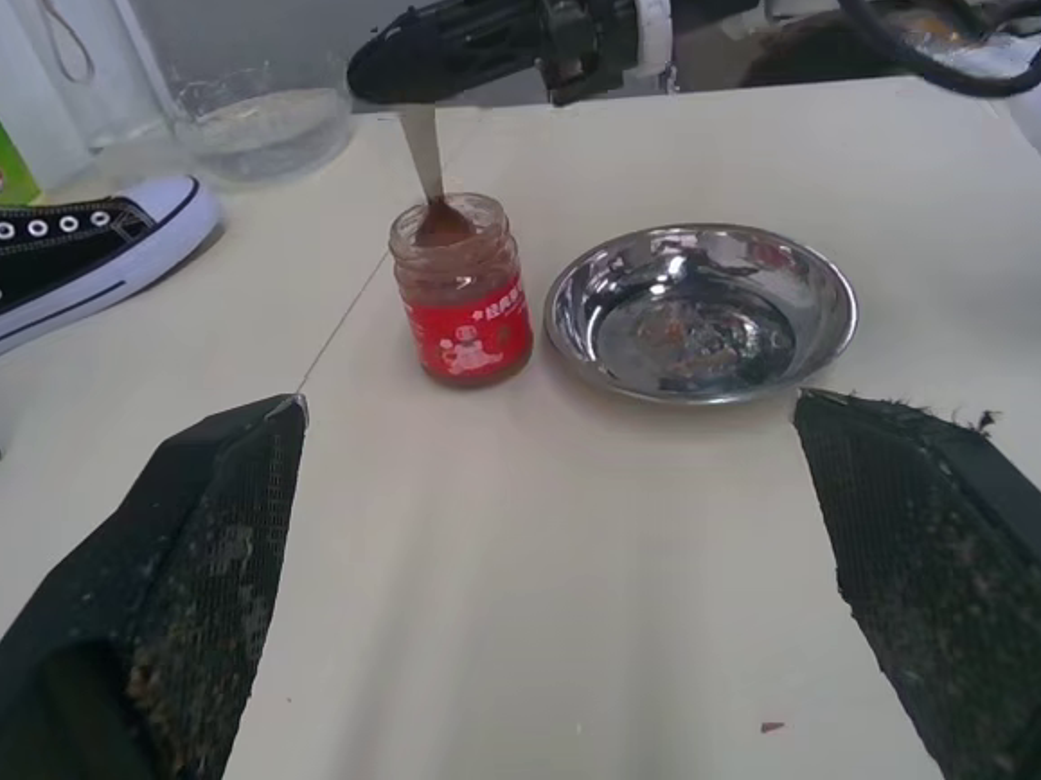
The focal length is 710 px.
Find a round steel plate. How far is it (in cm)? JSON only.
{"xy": [709, 308], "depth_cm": 35.5}
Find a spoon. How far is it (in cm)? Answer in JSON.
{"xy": [427, 168], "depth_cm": 30.2}
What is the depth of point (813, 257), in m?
0.34
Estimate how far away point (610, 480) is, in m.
0.29
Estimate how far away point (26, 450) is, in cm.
36.4
